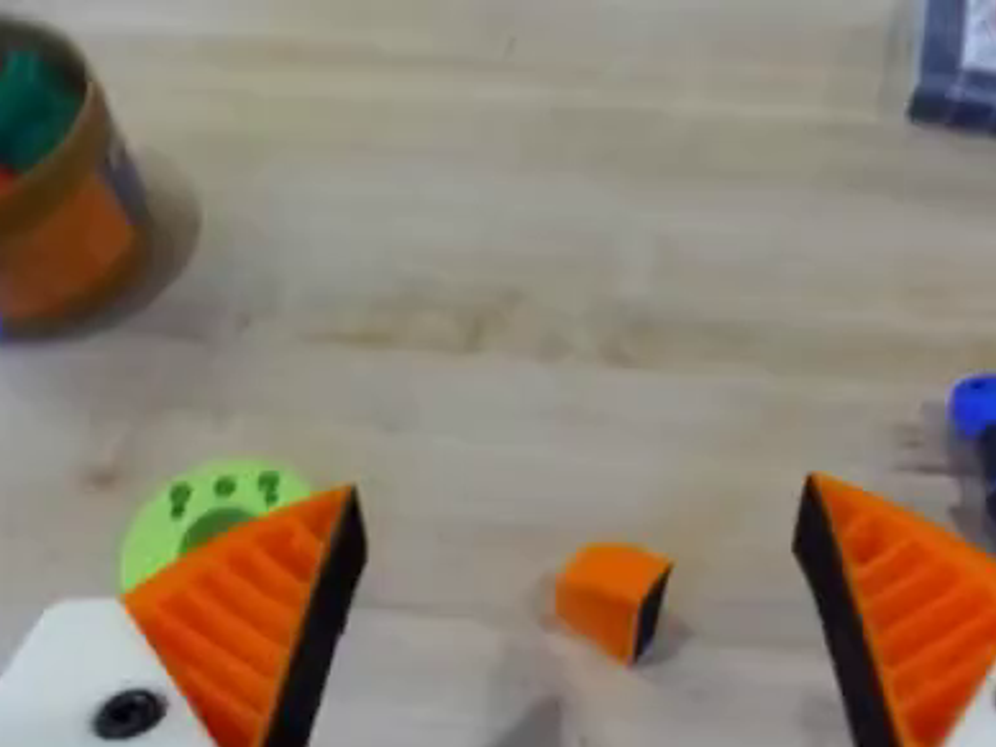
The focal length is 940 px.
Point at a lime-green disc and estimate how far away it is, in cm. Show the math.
Position in the image: (229, 489)
Edges: (121, 550), (279, 466)
Apparent size = √((279 - 121)² + (550 - 466)²) = 179 px
True size ≈ 7.4 cm
Distance from the camera = focal length × true size / apparent size = 940 × 7.4 / 179 = 38.9 cm
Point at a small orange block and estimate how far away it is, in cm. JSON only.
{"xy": [610, 589], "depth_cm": 32.7}
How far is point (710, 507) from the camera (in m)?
0.426
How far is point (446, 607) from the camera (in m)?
0.405
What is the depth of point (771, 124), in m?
0.542
